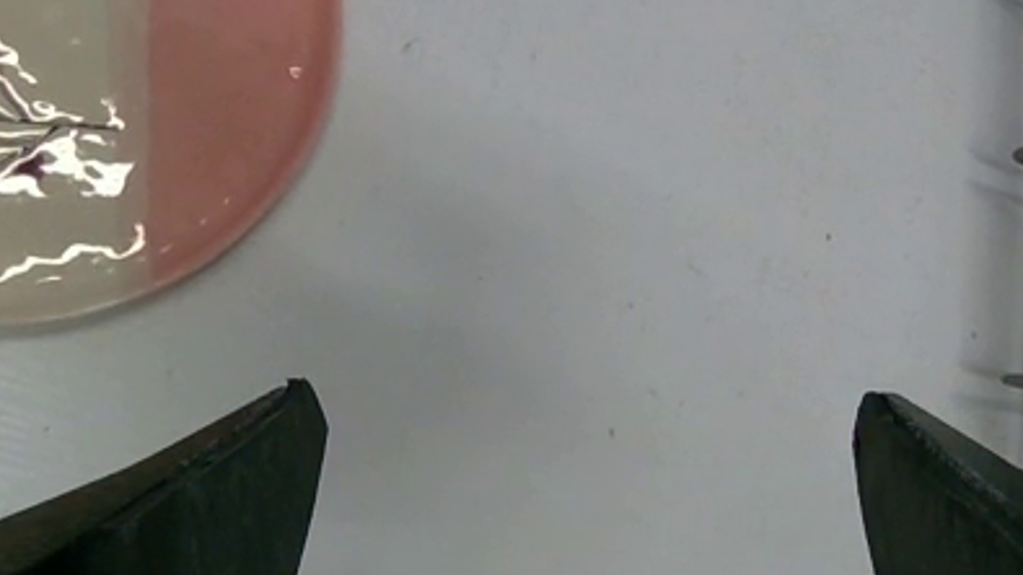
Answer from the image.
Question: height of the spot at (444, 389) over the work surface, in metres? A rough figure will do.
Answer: It's 0.00 meters up.

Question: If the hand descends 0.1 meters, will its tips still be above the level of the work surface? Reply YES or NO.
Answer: YES

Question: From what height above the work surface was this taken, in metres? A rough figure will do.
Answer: It's 0.34 meters up.

